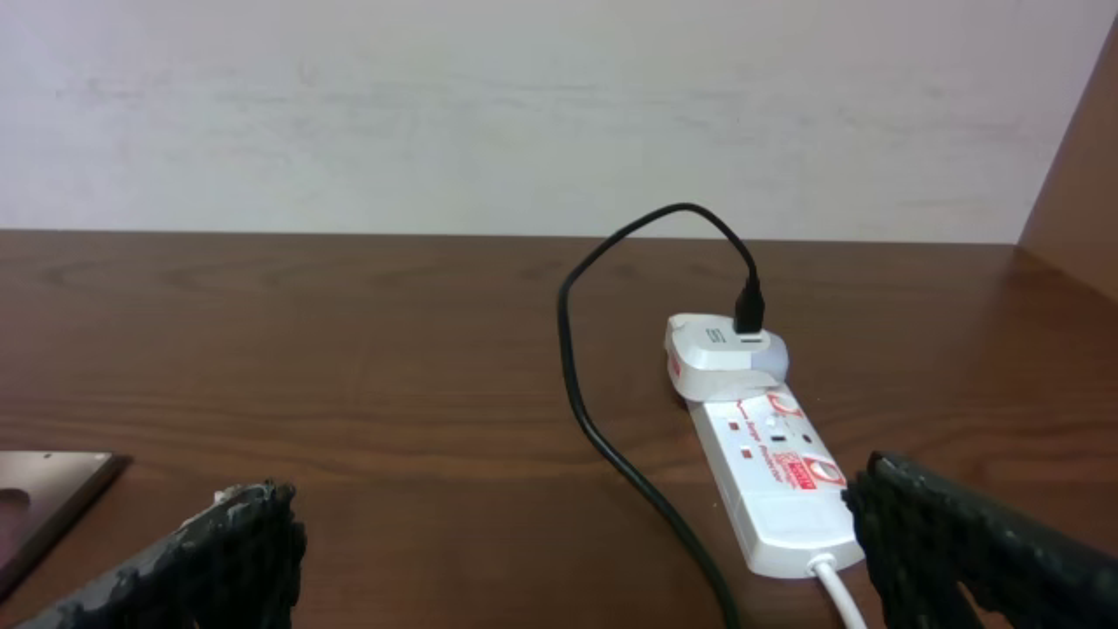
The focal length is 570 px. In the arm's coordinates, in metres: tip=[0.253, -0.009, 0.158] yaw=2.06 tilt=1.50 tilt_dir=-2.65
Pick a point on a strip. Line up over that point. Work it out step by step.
Strip: pixel (778, 477)
Where the gripper would land: below the picture
Gap right in the picture ≈ 0.119 m
Gap up in the picture ≈ 0.146 m
Picture right, in the arm's axes = (cos(yaw), sin(yaw)) = (cos(2.06), sin(2.06)) = (-0.470, 0.883)
Picture up, in the arm's axes = (-sin(yaw), cos(yaw)) = (-0.883, -0.470)
Move = gap right × picture right + gap up × picture up = 0.119 × (-0.470, 0.883) + 0.146 × (-0.883, -0.470) = (-0.185, 0.036) m
New position = tip + move = (0.253, -0.009) + (-0.185, 0.036) = (0.068, 0.027) m
Distance to move = √((-0.185)² + 0.036²) = 0.188 m
Lined up to begin with (within 0.02 m)? 0.188 ≥ 0.02, so no
